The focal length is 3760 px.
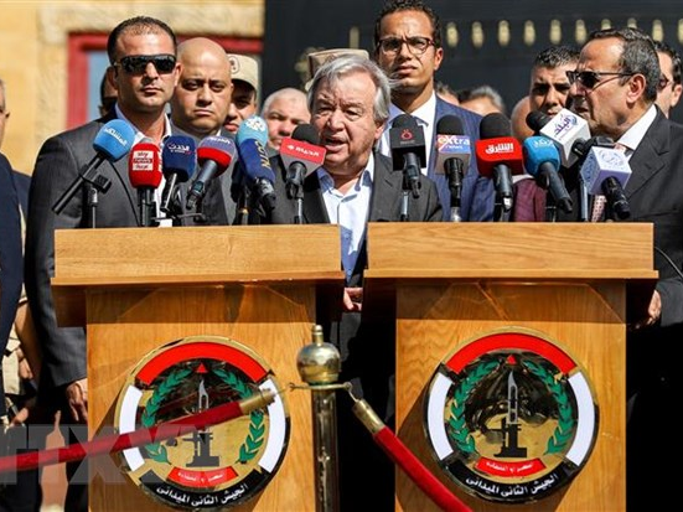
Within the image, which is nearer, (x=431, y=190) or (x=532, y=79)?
(x=431, y=190)

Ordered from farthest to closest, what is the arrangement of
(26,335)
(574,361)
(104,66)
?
1. (104,66)
2. (26,335)
3. (574,361)

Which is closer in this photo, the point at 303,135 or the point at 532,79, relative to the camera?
the point at 303,135

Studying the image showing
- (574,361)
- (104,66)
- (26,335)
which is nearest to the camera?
(574,361)

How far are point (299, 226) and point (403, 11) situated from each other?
5.40m

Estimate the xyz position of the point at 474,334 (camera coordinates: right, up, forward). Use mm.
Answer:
(354, -208, 10041)

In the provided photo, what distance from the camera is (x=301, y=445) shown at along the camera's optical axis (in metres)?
10.2

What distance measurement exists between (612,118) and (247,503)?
3.31m

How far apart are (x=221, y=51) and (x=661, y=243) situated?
11.7ft

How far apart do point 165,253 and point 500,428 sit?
3.33 ft

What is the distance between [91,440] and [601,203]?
3.06 m

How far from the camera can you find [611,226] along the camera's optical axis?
32.8 ft

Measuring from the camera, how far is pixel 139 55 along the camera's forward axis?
14.0 metres

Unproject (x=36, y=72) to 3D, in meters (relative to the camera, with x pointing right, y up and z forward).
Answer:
(-2.15, 1.29, 26.53)

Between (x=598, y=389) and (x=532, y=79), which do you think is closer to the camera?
(x=598, y=389)

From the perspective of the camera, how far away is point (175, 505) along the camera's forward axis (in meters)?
10.1

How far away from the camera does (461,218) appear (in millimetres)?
13486

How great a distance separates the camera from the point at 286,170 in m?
11.9

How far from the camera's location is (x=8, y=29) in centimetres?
2641

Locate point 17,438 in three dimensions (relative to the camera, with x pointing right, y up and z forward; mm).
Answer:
(-1357, -764, 15779)

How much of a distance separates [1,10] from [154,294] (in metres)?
16.4

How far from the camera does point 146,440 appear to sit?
32.6 feet

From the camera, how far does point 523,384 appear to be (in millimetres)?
9997
